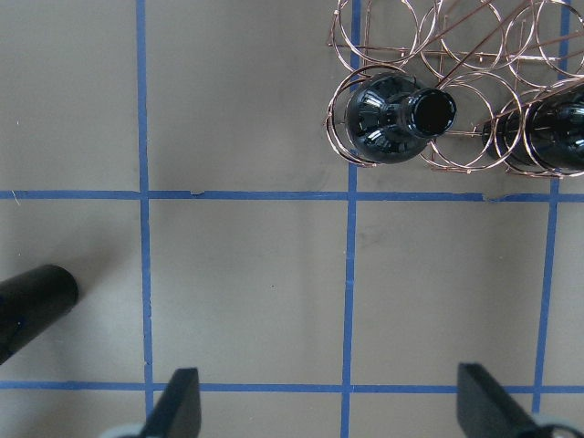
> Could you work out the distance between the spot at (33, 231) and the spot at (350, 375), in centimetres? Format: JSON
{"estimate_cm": 41.9}
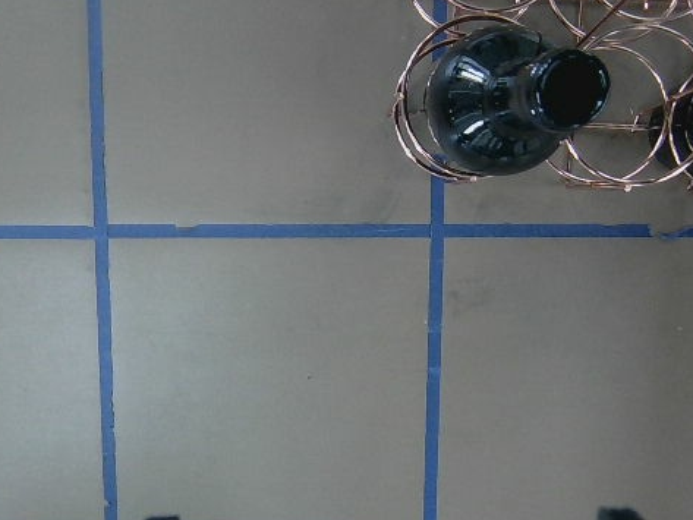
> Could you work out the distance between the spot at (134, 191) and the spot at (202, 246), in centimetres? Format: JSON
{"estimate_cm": 6.3}
